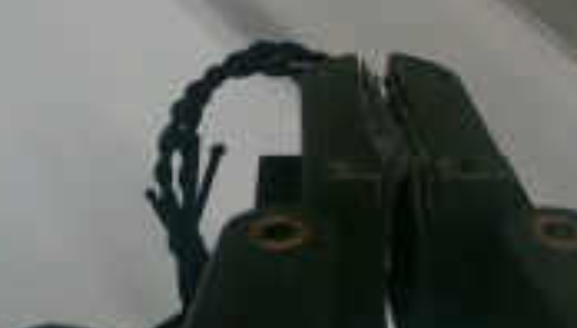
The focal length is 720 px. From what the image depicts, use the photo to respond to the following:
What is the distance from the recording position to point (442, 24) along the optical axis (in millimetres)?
220

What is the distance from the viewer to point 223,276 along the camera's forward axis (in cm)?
6.7

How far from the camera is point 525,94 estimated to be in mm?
212

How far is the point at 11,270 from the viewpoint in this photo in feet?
0.673

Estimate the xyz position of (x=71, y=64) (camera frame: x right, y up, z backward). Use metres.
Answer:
(-0.067, 0.031, -0.223)

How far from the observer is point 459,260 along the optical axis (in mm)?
80

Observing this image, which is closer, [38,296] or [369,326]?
[369,326]

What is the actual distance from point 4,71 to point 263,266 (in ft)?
0.595

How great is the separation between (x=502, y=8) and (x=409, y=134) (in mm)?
149

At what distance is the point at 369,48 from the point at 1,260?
0.122 meters

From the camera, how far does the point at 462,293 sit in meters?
0.080

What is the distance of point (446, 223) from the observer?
0.078 m

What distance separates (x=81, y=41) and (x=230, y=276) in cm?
17.6

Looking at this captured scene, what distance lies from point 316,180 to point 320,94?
0.067 ft

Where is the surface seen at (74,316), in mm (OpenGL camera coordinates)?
(-57, -40, -200)

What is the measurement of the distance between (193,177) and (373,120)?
0.123 m

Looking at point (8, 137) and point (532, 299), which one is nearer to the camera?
point (532, 299)

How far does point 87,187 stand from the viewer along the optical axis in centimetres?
21.1

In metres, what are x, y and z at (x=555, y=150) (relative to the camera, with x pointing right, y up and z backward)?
(0.077, 0.004, -0.206)

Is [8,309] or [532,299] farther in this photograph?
[8,309]

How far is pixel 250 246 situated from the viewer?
0.071m
